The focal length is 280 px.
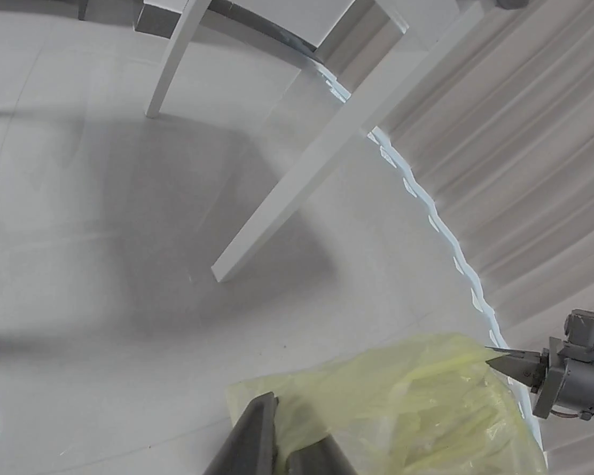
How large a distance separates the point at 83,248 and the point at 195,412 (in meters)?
0.241

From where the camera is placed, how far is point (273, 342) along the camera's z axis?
380 mm

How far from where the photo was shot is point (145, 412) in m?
0.230

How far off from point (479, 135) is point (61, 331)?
1530mm

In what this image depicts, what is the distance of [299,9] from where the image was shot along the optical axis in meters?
1.457

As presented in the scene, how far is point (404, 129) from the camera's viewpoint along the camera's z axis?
1389 millimetres

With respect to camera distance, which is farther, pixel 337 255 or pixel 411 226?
pixel 411 226

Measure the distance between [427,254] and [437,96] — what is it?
0.857m

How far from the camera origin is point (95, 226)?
0.308 metres

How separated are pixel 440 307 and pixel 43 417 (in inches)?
36.95

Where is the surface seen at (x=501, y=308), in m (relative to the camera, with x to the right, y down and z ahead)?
(0.943, 0.306, 1.087)

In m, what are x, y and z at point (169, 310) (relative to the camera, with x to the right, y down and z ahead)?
(-0.157, 0.090, 0.313)

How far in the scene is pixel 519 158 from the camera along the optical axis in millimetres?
1004

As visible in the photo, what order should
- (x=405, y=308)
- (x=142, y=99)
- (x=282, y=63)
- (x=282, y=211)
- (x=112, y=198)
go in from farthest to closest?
(x=282, y=63)
(x=405, y=308)
(x=142, y=99)
(x=112, y=198)
(x=282, y=211)

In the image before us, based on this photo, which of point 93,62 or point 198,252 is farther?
point 93,62

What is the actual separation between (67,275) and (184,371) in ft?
0.587

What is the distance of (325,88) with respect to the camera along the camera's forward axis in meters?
1.502

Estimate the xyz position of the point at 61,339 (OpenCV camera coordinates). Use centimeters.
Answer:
(-24.4, 10.4, 21.6)

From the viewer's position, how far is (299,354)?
39.7 centimetres

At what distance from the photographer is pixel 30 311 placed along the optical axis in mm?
207

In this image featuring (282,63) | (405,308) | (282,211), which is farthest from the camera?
(282,63)

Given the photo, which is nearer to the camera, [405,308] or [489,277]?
[405,308]

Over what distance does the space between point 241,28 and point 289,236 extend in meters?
1.435
